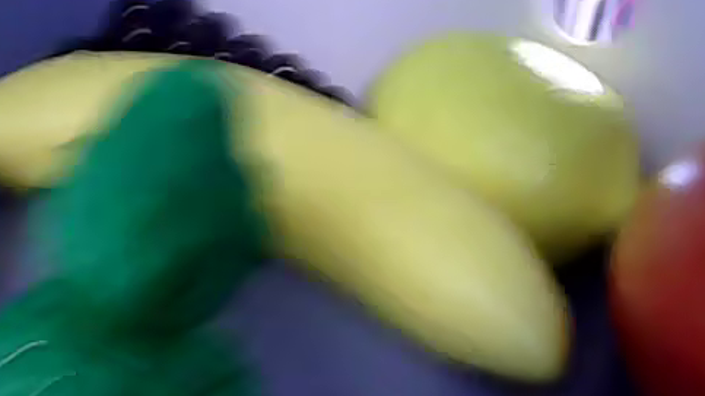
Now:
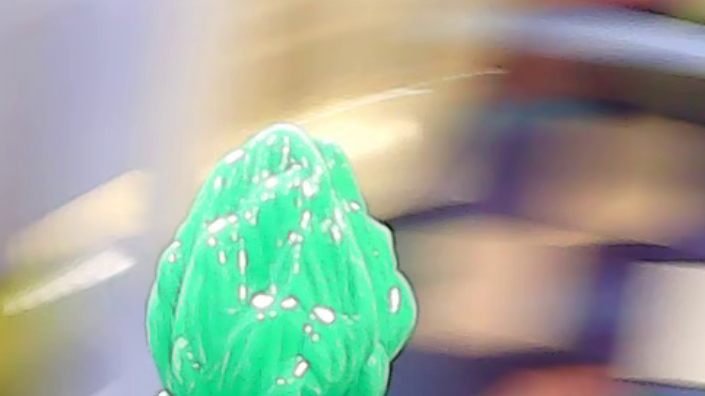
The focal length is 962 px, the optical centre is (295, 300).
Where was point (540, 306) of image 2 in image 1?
out of view
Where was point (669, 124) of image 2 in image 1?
out of view
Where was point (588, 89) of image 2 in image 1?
out of view
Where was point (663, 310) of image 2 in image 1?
out of view
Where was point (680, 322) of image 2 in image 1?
out of view
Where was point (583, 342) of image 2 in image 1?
out of view
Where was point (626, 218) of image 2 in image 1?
out of view
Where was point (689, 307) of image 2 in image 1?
out of view
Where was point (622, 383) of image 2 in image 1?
out of view
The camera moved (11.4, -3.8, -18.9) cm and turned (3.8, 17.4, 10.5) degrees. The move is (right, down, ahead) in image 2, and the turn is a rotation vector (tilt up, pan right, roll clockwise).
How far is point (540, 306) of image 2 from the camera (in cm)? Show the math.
Match in image 1: out of view, so can't triangulate
Depth by eye ≈ 40.7 cm
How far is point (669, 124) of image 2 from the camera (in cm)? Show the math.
Match in image 1: out of view, so can't triangulate
Depth by eye ≈ 37.0 cm
